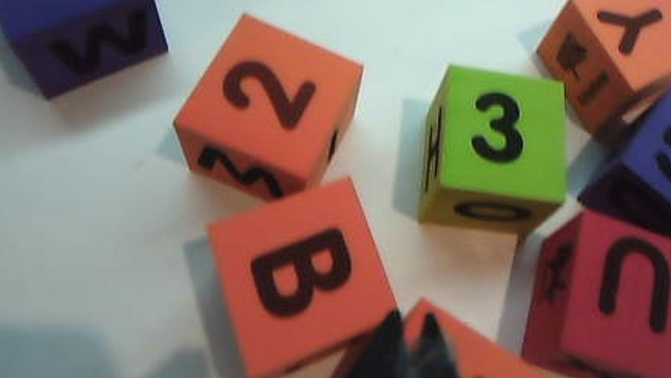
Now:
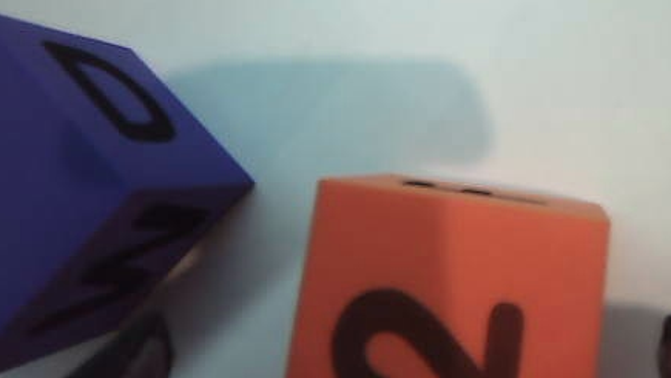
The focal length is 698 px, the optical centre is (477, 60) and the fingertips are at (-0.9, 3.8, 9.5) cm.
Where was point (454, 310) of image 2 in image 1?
[286, 76]
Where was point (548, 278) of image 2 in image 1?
[331, 78]
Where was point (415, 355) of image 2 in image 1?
[262, 89]
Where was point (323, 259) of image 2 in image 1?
[230, 46]
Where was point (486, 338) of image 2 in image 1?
[296, 91]
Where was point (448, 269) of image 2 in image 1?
[288, 61]
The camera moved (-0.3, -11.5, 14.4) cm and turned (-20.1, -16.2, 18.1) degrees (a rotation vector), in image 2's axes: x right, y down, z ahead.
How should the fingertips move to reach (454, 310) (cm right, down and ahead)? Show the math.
Same point in image 1: (286, 76)
Lens distortion: small
With the camera's turn undone = (286, 76) rotated by (20.1, 16.2, -18.1) degrees = (458, -142)
Shift in y = -142 − 310 = -452 px
Pixels from centre = -142 − 60 = -202 px
Depth = (focal length × move down − pixels from centre × move ahead) / shift = (698 × (-11.5) − (-202) × 14.4) / (-452) = (-8027 − (-2908.8)) / (-452) = -5118.2 / (-452) = 11.3 cm
Right of the camera = (x − centre x) × depth / focal length = (454 − 477) × 11.3 / 698 = -0.4 cm
Down from the camera = (y − centre y) × depth / focal length = (310 − 60) × 11.3 / 698 = 4.0 cm
From the fingertips = (right, down, depth) − fingertips = (-0.4, 4.0, 11.3) − (-0.9, 3.8, 9.5) = (0.5, 0.2, 1.8) cm
Would closing now pinch that exact spot? maybe
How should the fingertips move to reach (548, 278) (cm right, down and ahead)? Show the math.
Same point in image 1: (331, 78)
Lens distortion: small
With the camera's turn undone = (331, 78) rotated by (20.1, 16.2, -18.1) degrees = (500, -155)
Shift in y = -155 − 278 = -433 px
Pixels from centre = -155 − 60 = -215 px
Depth = (focal length × move down − pixels from centre × move ahead) / shift = (698 × (-11.5) − (-215) × 14.4) / (-433) = (-8027 − (-3096)) / (-433) = -4931 / (-433) = 11.4 cm
Right of the camera = (x − centre x) × depth / focal length = (548 − 477) × 11.4 / 698 = 1.2 cm
Down from the camera = (y − centre y) × depth / focal length = (278 − 60) × 11.4 / 698 = 3.6 cm
From the fingertips = (right, down, depth) − fingertips = (1.2, 3.6, 11.4) − (-0.9, 3.8, 9.5) = (2.1, -0.2, 1.9) cm
Would closing now pinch that exact spot? no
